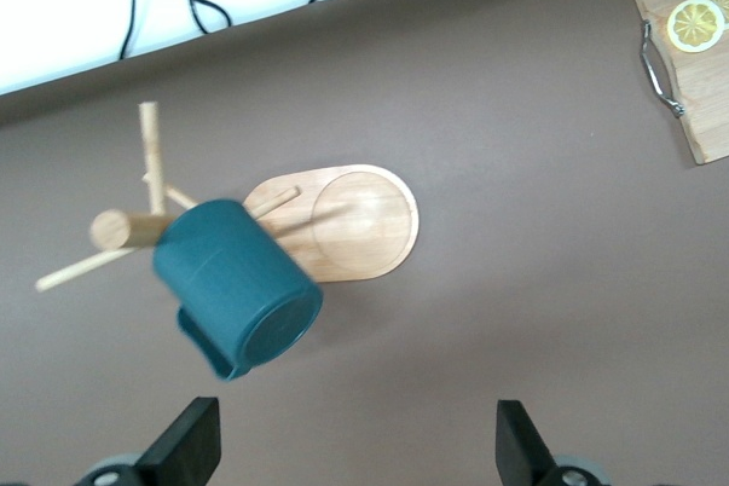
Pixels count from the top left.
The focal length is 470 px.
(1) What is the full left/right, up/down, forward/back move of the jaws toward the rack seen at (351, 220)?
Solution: Left by 3.6 cm, up by 4.0 cm, forward by 39.7 cm.
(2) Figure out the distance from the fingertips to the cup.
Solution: ~17.4 cm.
